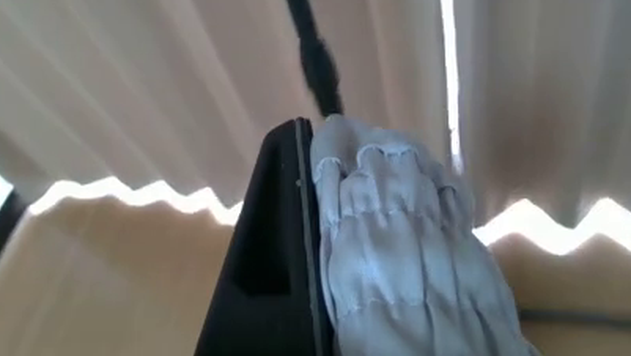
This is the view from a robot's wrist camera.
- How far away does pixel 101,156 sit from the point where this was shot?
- 134.7 centimeters
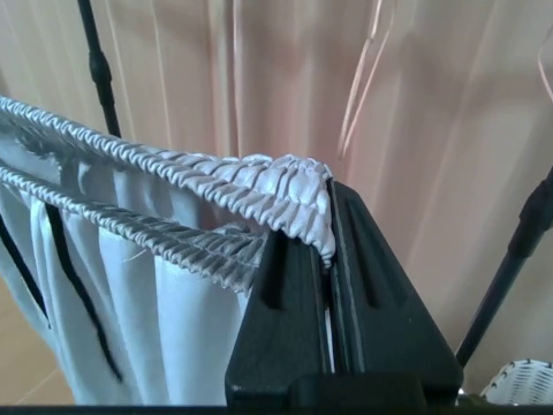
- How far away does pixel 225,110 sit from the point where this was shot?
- 83.6 centimeters
